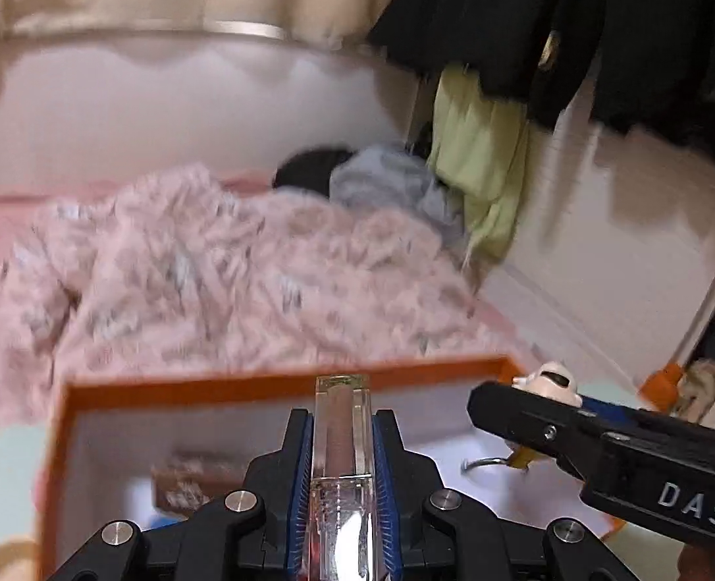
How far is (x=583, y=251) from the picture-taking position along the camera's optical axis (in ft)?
2.75

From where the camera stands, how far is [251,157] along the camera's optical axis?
130.3 centimetres

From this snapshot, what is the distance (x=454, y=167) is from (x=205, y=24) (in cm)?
86.9

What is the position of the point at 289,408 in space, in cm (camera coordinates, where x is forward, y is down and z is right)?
(18.4, 5.6, -3.2)

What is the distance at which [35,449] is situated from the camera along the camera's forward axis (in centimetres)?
16.1

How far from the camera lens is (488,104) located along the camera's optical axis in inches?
36.41

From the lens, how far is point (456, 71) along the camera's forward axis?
3.229ft

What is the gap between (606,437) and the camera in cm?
9.5

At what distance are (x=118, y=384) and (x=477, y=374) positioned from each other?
18.8 cm

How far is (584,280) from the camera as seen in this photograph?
83.6 cm

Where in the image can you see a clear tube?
(344, 485)

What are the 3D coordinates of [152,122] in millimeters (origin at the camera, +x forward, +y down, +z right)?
(1103, -554, -647)

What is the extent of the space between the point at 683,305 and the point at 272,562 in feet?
2.80

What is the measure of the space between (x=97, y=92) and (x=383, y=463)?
1376 mm

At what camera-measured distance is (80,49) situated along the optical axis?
0.87 metres

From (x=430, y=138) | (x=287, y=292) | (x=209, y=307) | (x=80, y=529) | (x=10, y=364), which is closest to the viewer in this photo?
(x=80, y=529)

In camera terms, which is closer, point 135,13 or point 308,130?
point 135,13
